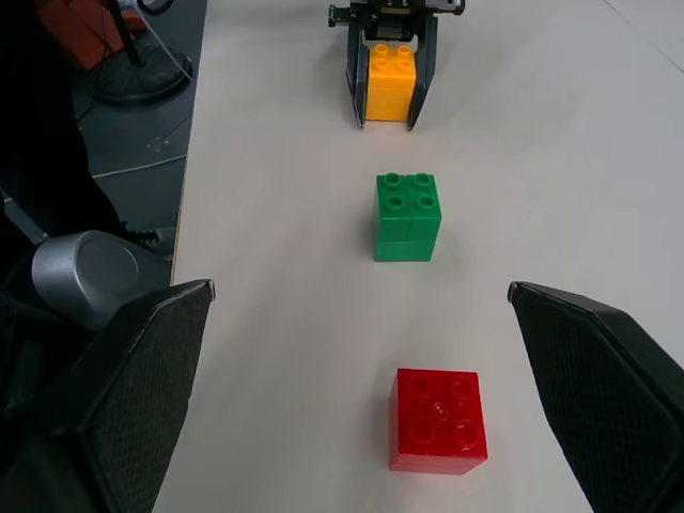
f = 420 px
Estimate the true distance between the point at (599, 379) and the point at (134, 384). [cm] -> Around 7.3 centimetres, point to point.
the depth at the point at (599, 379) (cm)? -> 6.9 centimetres, roughly.
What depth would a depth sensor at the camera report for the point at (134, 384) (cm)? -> The depth is 6.2 centimetres.
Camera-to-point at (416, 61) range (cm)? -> It's roughly 27.6 centimetres from the lens.
